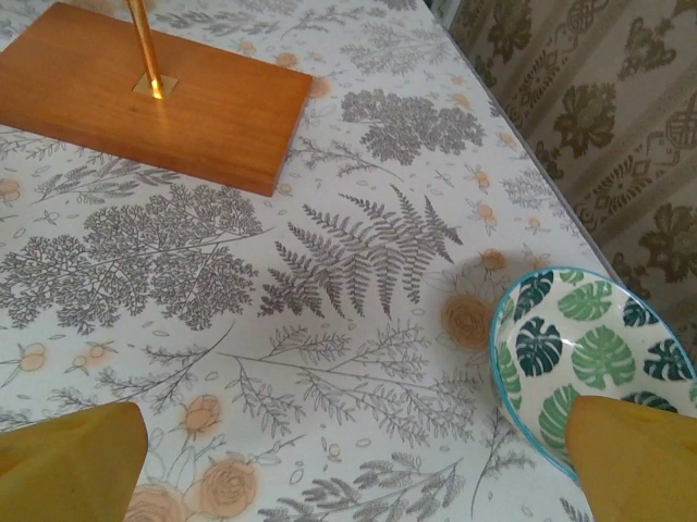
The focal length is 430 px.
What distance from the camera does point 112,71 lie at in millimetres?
309

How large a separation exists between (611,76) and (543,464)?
0.314 metres

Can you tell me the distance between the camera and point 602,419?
0.082 metres

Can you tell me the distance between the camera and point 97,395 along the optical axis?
8.66 inches

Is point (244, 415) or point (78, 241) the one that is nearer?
point (244, 415)

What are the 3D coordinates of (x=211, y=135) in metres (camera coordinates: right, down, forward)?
(-0.099, -0.089, 0.299)

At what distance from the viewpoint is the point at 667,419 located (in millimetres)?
78

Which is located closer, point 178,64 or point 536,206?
point 178,64

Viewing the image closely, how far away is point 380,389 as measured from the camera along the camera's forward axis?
0.251 m

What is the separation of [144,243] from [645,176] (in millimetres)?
386

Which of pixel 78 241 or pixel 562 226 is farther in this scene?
pixel 562 226

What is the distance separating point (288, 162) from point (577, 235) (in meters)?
0.239

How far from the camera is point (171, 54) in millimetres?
329

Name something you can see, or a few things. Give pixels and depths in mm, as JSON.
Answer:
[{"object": "leaf-patterned bowl", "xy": [595, 360], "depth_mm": 267}]

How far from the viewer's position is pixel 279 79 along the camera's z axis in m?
0.341

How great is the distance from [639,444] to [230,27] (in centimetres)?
43.2

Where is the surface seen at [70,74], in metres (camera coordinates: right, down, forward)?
(-0.201, -0.133, 0.300)

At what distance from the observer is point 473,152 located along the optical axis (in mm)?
369
